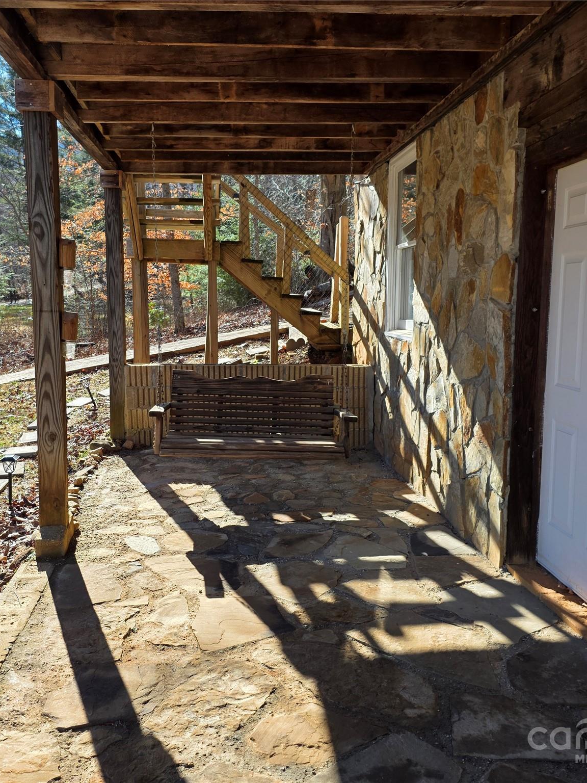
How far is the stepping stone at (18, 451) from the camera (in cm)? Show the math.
Opposite edges: (2, 454), (37, 450)
Actual size ≈ 32.9 cm
Size in the image = √((37 − 2)² + (454 − 450)²) = 35 px
Focal length ≈ 690 px
Depth = focal length × actual size / size in the image = 690 × 32.9 / 35 = 648.6 cm
